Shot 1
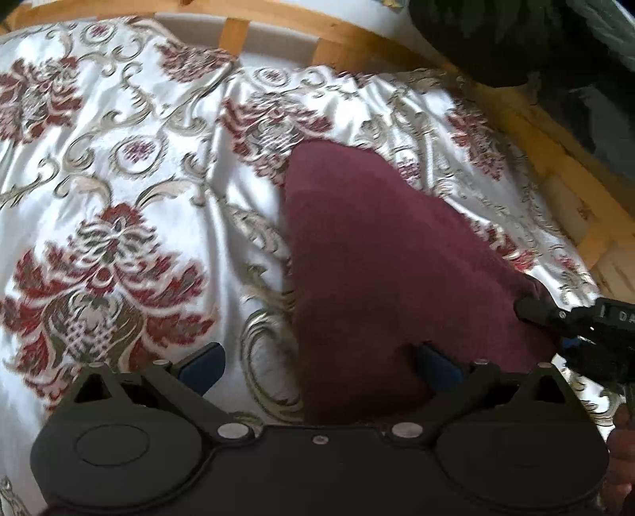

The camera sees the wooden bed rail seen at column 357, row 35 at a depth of 452 millimetres.
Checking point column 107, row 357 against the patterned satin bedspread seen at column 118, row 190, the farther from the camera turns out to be the patterned satin bedspread seen at column 118, row 190.
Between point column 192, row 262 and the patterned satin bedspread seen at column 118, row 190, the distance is 113 millimetres.
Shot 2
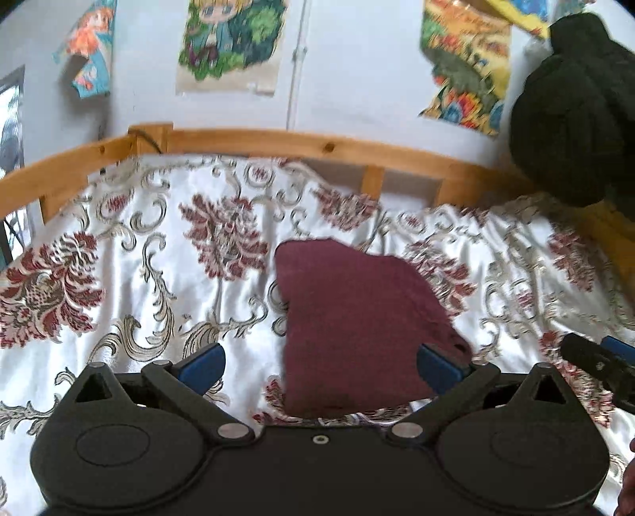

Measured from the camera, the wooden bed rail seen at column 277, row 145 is 599 millimetres away.
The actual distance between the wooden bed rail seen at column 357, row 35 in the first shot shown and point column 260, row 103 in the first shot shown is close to 316 millimetres.
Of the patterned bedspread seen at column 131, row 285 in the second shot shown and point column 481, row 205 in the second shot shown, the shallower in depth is the patterned bedspread seen at column 131, row 285 in the second shot shown.
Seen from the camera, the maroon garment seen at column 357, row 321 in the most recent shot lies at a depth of 321 millimetres.
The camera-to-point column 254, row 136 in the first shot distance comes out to 316 millimetres.
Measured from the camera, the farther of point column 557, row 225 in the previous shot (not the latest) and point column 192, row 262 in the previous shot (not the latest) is point column 557, row 225 in the previous shot (not the latest).
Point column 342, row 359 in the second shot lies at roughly 285 millimetres from the camera.
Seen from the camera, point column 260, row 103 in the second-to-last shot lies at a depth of 340 millimetres.
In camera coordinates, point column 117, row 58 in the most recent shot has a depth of 492 millimetres.
